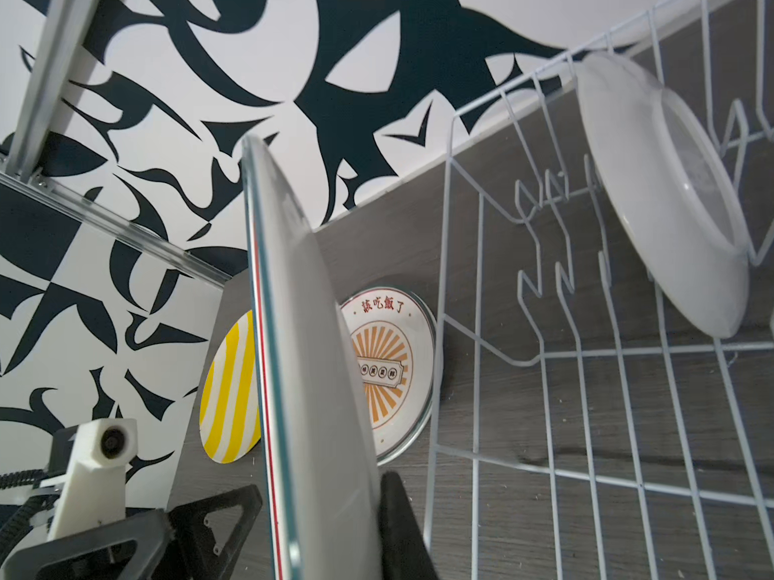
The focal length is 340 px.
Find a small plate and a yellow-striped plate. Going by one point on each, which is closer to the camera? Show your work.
Small plate: pixel (663, 173), depth ≈ 16.8 cm
Yellow-striped plate: pixel (230, 429), depth ≈ 56.2 cm
Depths: 16.8 < 56.2
Closer: small plate
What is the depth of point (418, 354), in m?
0.377
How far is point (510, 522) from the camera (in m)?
0.272
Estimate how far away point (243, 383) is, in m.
0.592
